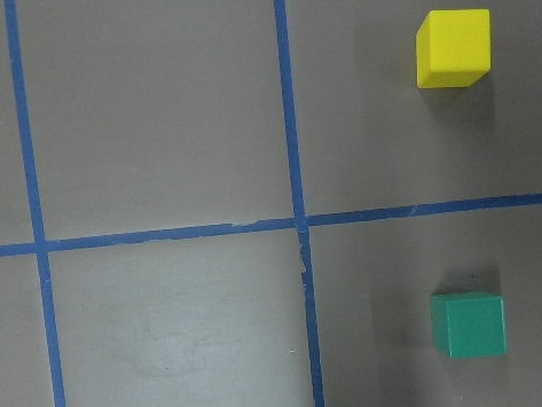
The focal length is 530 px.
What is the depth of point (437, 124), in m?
0.482
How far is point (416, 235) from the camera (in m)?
0.488
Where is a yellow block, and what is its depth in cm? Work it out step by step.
Location: (453, 48)
Edge pixels: (416, 49), (491, 49)
Size in the image = 491 - 416 = 75 px
Real size ≈ 6.1 cm
Depth = focal length × real size / size in the image = 530 × 6.1 / 75 = 43.1 cm
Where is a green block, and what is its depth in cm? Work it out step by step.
Location: (470, 326)
Edge pixels: (432, 327), (504, 323)
Size in the image = √((504 - 432)² + (327 - 323)²) = 72 px
Real size ≈ 6.2 cm
Depth = focal length × real size / size in the image = 530 × 6.2 / 72 = 45.6 cm
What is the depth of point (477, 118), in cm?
48.2
